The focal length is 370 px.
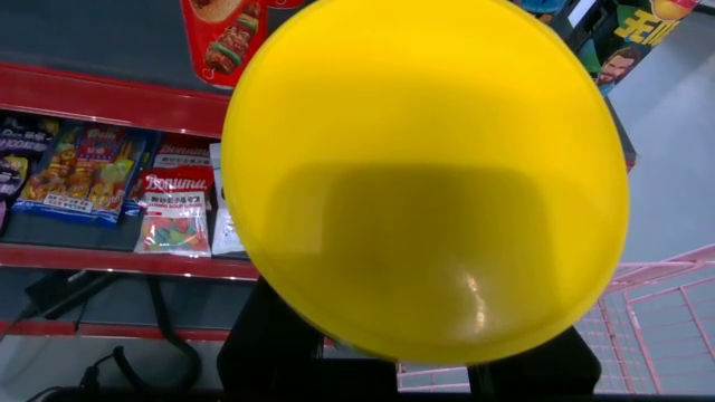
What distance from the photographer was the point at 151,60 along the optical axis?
332 mm

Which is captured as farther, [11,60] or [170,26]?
[170,26]

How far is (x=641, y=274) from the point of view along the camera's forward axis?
0.65m

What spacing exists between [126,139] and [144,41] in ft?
1.47

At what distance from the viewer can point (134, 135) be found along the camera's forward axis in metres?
0.72

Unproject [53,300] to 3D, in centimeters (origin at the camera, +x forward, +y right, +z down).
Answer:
(89.4, -75.4, 23.3)

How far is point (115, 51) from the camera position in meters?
0.33

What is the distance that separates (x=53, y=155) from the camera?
26.20 inches

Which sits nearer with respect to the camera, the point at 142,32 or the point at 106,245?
the point at 142,32

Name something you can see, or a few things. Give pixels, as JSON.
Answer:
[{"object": "yellow lid", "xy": [425, 178]}, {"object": "pink cart", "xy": [670, 296]}]

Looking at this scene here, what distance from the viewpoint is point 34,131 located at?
697 mm

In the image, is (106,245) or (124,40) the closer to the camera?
(124,40)

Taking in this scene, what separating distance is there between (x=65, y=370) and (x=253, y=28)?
3.572 ft

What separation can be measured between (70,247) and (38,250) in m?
0.05

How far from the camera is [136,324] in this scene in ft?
3.11

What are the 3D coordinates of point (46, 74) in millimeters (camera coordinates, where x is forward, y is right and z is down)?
(304, -263, -110)

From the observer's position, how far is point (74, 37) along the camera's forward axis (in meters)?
0.33

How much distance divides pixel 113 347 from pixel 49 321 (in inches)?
6.35
